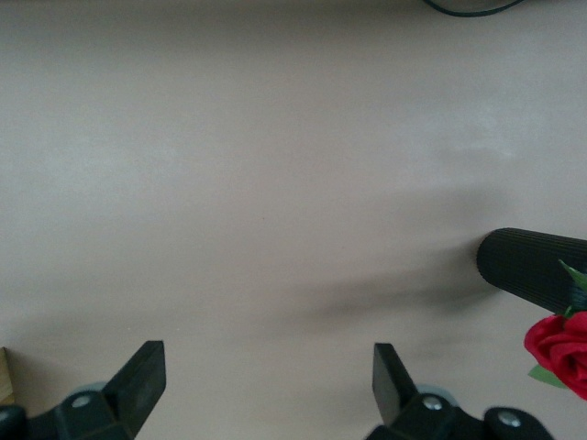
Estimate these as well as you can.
the black cylinder near column 531, row 269 left or right of hand:
right
camera-to-black cylinder near column 531, row 269 distance (centimeters):
43.2
